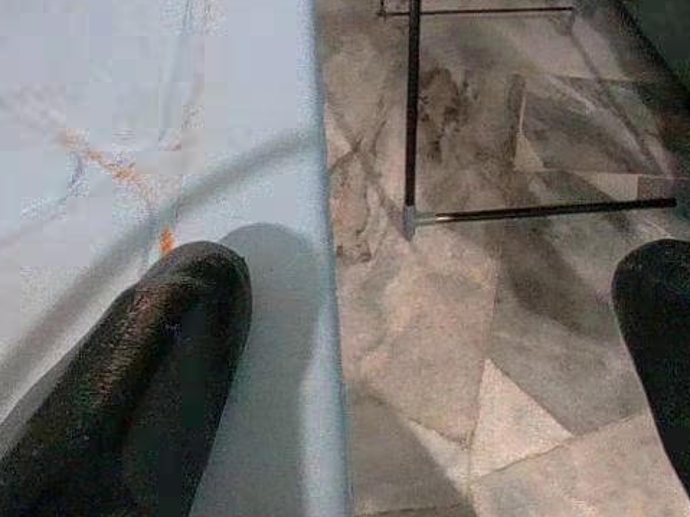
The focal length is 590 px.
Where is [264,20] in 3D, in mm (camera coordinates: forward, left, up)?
(168, 23, 68)

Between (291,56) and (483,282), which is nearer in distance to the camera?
(291,56)

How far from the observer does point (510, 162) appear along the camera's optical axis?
112.2 cm

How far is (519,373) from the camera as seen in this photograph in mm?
875

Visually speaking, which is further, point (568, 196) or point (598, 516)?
point (568, 196)

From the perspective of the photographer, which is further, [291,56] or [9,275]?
[291,56]

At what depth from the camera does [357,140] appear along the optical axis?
1.144 metres

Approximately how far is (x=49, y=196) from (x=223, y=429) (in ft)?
0.226

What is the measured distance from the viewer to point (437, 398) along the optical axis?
0.851 metres

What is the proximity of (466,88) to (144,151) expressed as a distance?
47.00 inches

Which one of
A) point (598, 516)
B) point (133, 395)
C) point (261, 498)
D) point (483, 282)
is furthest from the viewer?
point (483, 282)

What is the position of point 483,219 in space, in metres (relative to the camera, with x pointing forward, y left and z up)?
(1.010, -0.242, 0.068)

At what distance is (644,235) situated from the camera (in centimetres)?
102.7

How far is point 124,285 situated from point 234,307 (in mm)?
33

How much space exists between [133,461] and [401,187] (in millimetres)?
1032

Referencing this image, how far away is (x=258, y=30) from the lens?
16.5 centimetres

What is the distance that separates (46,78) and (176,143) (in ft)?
0.148

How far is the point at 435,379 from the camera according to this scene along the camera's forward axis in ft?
2.850

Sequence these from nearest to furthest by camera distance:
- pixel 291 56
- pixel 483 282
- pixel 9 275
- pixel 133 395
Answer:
pixel 133 395 < pixel 9 275 < pixel 291 56 < pixel 483 282

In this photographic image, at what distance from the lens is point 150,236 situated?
0.395ft

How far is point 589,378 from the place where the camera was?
2.860 ft

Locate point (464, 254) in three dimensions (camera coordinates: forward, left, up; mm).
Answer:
(994, -205, 8)

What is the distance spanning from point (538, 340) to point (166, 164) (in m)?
0.858
